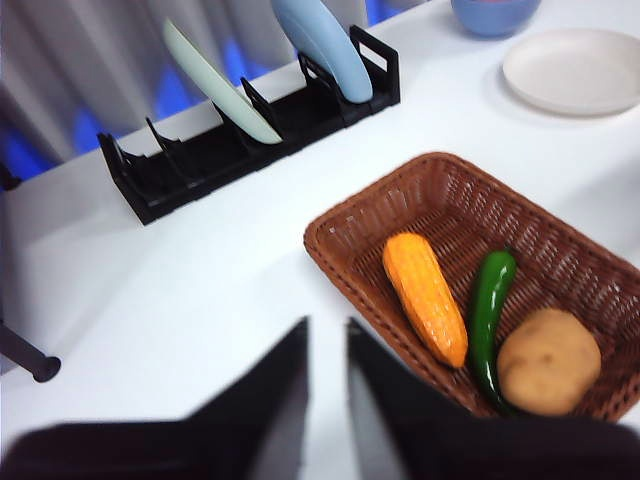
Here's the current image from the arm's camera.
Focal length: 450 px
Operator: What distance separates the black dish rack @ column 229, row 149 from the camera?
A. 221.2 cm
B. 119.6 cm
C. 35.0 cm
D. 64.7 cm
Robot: D
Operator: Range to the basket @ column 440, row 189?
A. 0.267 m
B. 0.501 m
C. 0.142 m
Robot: B
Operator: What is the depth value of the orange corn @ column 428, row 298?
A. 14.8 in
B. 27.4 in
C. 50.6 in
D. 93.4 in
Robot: A
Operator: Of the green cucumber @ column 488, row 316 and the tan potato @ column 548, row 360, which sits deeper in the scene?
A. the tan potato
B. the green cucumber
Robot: B
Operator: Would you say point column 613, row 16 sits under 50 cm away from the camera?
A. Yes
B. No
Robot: B
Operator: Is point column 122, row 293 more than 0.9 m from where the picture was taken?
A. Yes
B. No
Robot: B
